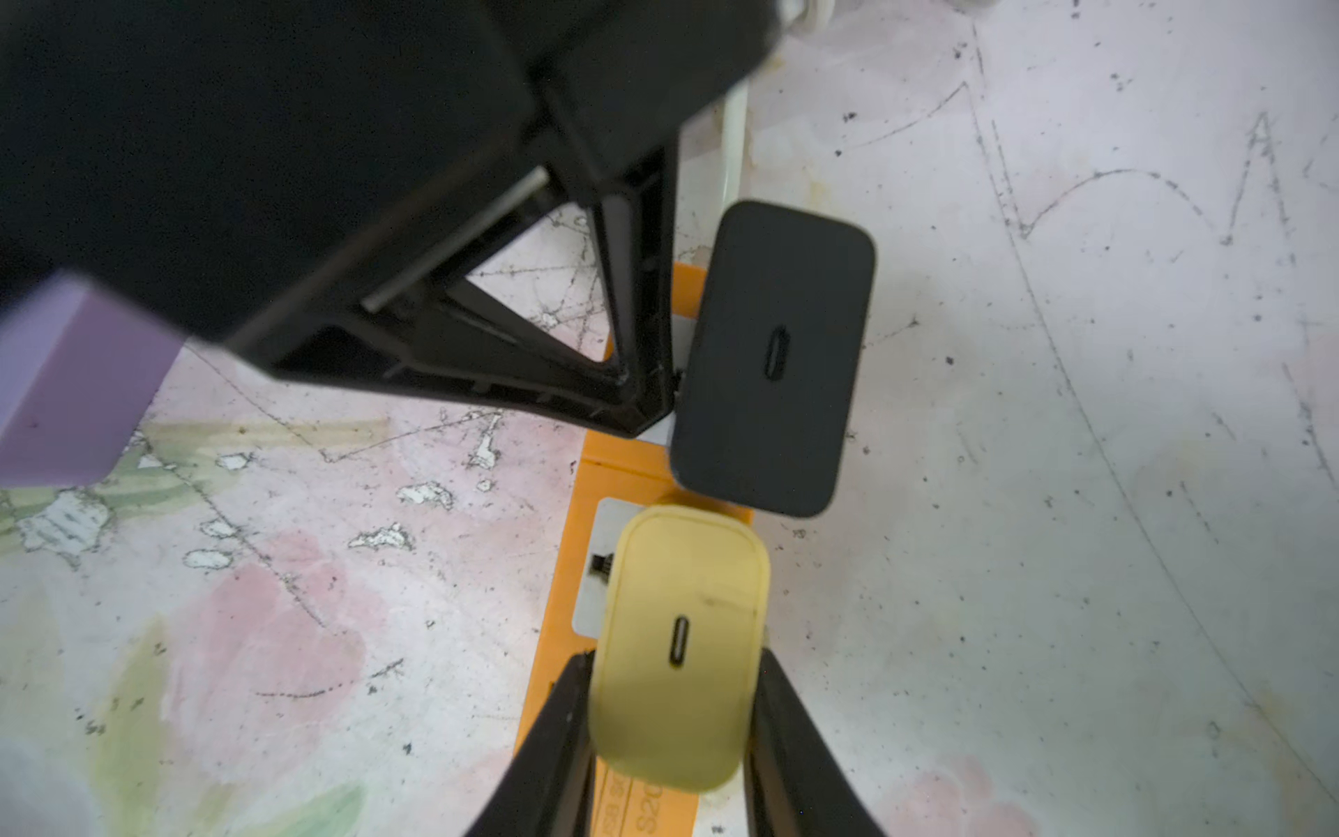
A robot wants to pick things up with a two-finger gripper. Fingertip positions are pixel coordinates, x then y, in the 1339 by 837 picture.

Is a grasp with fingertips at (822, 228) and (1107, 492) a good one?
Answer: No

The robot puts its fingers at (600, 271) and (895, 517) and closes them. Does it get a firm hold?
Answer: Yes

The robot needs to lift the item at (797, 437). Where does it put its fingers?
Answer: [[602, 326], [891, 430]]

